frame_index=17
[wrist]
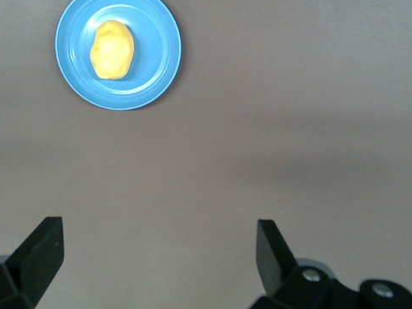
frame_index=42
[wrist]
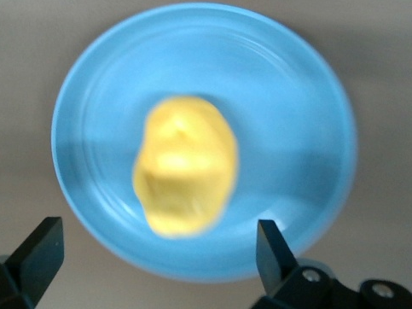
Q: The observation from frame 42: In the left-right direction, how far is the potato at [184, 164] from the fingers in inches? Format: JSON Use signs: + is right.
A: {"right_in": 0.4}
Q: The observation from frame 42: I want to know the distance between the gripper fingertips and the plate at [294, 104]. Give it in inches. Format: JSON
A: {"answer_in": 4.5}
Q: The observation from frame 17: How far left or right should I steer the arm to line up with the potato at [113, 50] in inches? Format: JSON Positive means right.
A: {"right_in": -3.7}
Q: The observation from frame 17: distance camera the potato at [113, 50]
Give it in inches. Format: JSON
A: {"answer_in": 19.4}
